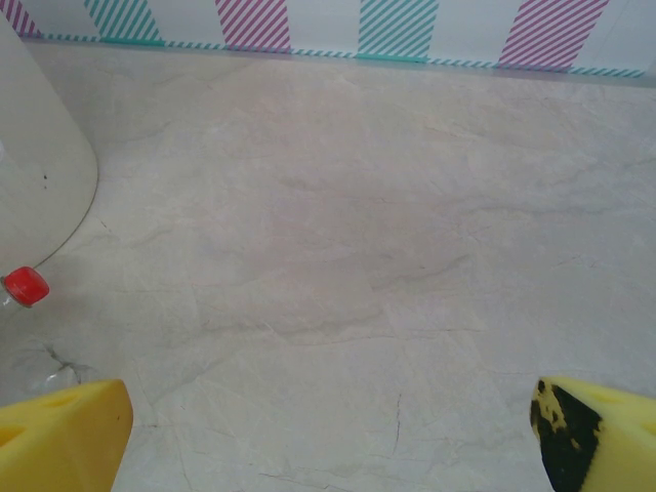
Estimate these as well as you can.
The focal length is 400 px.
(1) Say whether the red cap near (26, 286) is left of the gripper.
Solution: Yes.
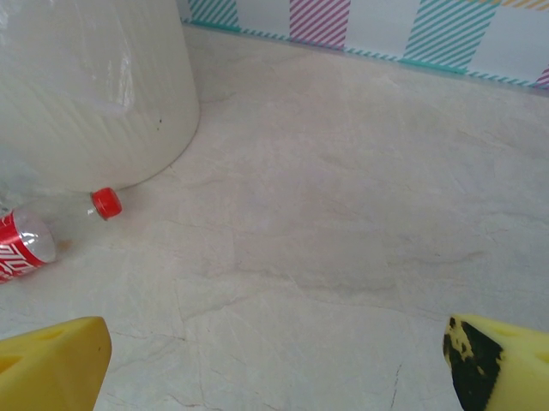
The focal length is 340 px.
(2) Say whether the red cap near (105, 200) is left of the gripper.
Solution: Yes.
